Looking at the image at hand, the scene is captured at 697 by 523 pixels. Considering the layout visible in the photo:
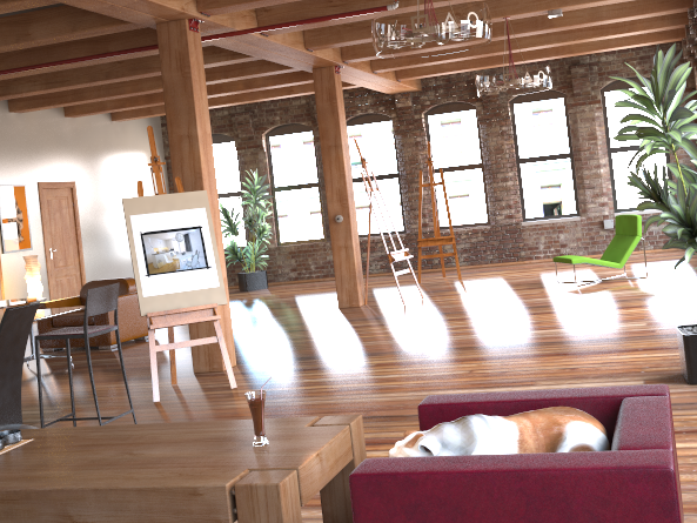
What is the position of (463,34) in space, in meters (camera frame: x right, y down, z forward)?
(0.74, -1.46, 6.63)

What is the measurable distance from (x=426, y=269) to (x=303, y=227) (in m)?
2.37

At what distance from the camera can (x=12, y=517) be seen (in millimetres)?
3352

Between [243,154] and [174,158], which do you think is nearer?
[174,158]

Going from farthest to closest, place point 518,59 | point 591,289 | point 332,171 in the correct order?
point 518,59 → point 332,171 → point 591,289

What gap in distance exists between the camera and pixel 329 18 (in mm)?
9373

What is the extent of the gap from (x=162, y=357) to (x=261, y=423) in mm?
6991

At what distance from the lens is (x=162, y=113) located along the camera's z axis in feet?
55.8

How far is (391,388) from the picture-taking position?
744cm

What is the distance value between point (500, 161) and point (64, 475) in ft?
47.9

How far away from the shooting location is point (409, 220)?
1797 cm

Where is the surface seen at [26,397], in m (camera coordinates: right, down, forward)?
(-2.71, 1.14, 8.77)

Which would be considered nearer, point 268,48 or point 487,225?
point 268,48

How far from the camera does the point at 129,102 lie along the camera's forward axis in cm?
1555

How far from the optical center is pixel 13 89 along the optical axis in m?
12.8

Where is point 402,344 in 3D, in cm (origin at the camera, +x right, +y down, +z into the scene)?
(49, 75, 953)

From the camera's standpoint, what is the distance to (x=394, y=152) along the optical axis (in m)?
18.1

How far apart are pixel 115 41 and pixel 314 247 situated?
27.1ft

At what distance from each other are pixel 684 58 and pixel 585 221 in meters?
3.33

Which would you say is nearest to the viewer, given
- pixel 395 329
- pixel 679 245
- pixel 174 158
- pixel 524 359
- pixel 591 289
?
pixel 679 245

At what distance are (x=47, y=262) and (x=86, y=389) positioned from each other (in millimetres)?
6712

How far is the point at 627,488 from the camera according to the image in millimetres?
2718

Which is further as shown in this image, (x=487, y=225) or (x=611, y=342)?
(x=487, y=225)
